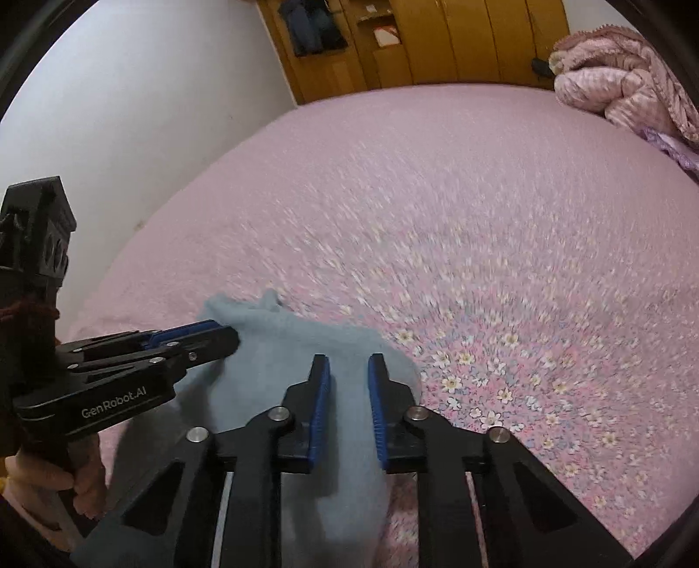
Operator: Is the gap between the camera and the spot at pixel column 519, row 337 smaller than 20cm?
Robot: yes
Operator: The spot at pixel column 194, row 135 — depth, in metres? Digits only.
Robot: 1.422
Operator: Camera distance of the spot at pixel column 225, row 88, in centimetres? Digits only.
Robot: 154.2
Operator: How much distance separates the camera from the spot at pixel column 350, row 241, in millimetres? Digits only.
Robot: 206
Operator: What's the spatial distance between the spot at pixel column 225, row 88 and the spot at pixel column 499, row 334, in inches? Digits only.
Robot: 97.6
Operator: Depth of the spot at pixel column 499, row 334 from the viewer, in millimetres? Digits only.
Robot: 127
